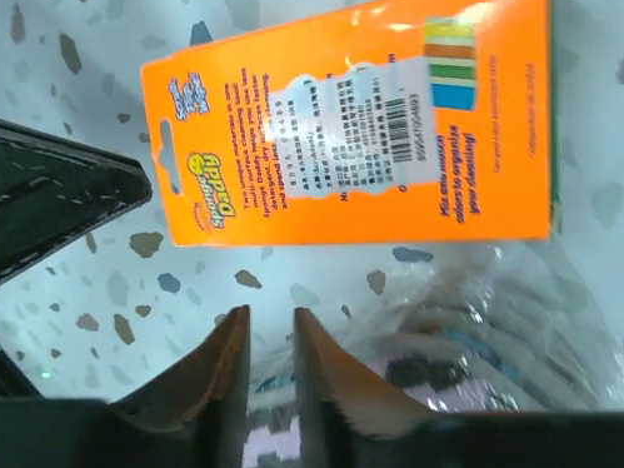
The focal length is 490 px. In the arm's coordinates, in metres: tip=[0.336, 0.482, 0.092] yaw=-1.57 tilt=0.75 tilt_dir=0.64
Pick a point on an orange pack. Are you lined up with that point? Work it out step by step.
Orange pack: at (383, 120)
Where the gripper would land if lowered straight down: (357, 257)
Offset right in the image ≈ 0.023 m
Offset up in the image ≈ 0.058 m
Image right, in the arm's axes = (cos(yaw), sin(yaw)) = (cos(-1.57), sin(-1.57)) = (0.001, -1.000)
Image up, in the arm's axes = (-sin(yaw), cos(yaw)) = (1.000, 0.001)
Move = offset right * image right + offset up * image up = 0.023 * (0.001, -1.000) + 0.058 * (1.000, 0.001) = (0.058, -0.023) m
New position = tip + move = (0.336, 0.482) + (0.058, -0.023) = (0.394, 0.459) m
Length of the move = sqrt(0.058^2 + (-0.023)^2) = 0.062 m
Lined up (within 0.02 m)? 0.062 >= 0.02, so no
